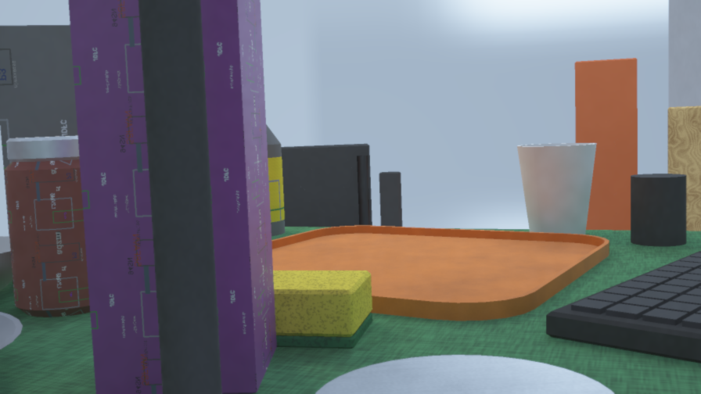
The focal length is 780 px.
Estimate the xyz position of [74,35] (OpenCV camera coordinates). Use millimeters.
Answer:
(-116, -68, 328)

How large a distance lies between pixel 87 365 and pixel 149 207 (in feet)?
0.357

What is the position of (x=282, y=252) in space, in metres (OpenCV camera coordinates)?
(-0.062, 0.050, 0.702)

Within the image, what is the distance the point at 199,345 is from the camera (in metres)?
0.274

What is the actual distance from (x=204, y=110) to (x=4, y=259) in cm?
31.2

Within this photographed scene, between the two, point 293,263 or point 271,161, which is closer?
point 293,263

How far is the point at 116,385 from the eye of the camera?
0.341 metres

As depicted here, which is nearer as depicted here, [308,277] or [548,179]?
[308,277]

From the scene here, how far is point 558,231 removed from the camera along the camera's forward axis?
732 millimetres

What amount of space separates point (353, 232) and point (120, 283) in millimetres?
477

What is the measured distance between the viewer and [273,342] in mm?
396

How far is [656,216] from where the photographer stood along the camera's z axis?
67.2 centimetres

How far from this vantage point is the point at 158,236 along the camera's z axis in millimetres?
272

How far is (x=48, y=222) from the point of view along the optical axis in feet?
1.594

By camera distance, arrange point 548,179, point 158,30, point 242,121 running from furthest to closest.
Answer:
point 548,179 → point 242,121 → point 158,30

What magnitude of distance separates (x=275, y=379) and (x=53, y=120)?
1.145 ft

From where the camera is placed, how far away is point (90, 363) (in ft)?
1.291

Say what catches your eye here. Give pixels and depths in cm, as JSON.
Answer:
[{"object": "jar", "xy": [47, 226], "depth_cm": 48.6}, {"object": "tray", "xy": [447, 266], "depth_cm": 60.1}, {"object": "cup", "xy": [557, 185], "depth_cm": 72.3}, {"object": "cylinder", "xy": [659, 209], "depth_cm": 67.1}]
